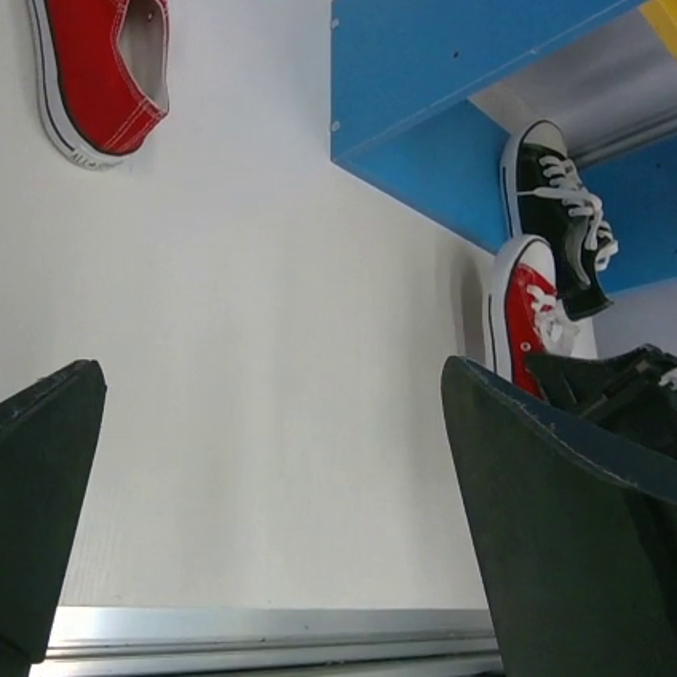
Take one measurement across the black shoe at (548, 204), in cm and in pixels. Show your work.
Actual size ≈ 23.4 cm
Endpoints: (511, 140), (607, 306)
Size in the image = √((607 − 511)² + (306 − 140)²) = 192 px
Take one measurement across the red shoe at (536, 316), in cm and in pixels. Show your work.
Actual size ≈ 8.1 cm
Endpoints: (486, 316), (566, 316)
Size in the image = 566 − 486 = 80 px
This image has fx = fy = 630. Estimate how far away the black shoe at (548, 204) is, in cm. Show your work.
Depth = focal length × actual size / size in the image = 630 × 23.4 / 192 = 76.8 cm
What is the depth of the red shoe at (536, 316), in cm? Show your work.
Depth = focal length × actual size / size in the image = 630 × 8.1 / 80 = 63.8 cm
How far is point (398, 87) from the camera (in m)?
0.537
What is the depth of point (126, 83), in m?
0.363
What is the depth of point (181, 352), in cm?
41.7
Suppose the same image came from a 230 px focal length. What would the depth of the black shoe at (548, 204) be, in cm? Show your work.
Depth = focal length × actual size / size in the image = 230 × 23.4 / 192 = 28.0 cm
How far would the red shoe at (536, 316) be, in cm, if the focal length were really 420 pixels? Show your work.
Depth = focal length × actual size / size in the image = 420 × 8.1 / 80 = 42.5 cm
